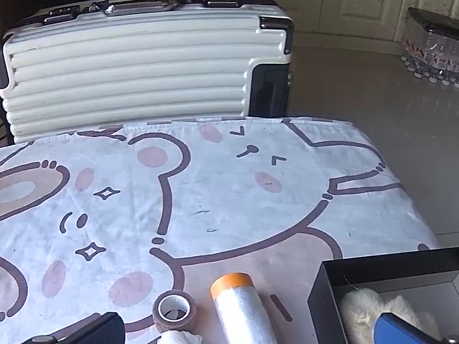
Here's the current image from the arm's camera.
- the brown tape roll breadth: 4.2 cm
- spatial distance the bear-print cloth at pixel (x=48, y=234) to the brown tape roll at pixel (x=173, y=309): 20.6 cm
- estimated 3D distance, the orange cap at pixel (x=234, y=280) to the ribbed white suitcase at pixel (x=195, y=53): 36.8 cm
